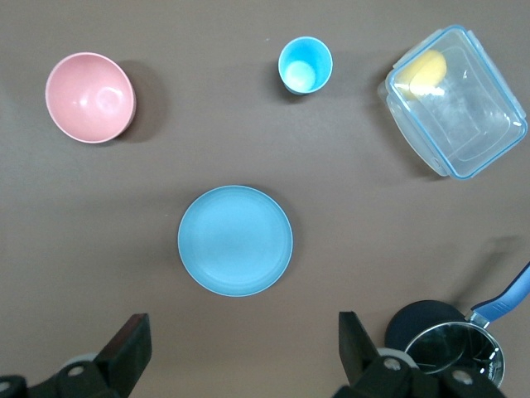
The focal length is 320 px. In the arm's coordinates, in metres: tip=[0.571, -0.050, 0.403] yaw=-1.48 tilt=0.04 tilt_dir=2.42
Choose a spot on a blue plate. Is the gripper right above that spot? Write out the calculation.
Blue plate: at (236, 240)
Where the gripper would land: (266, 201)
Offset right in the picture ≈ -0.054 m
Offset up in the picture ≈ -0.071 m
Picture right, in the arm's axes = (cos(yaw), sin(yaw)) = (cos(-1.48), sin(-1.48)) = (0.091, -0.996)
Picture up, in the arm's axes = (-sin(yaw), cos(yaw)) = (0.996, 0.091)
Move = offset right · picture right + offset up · picture up = -0.054 · (0.091, -0.996) + (-0.071) · (0.996, 0.091) = (-0.076, 0.047) m
New position = tip + move = (0.571, -0.050) + (-0.076, 0.047) = (0.495, -0.003) m
Distance to move = √((-0.076)² + 0.047²) = 0.089 m
Lined up (within 0.02 m)? 0.089 ≥ 0.02, so no
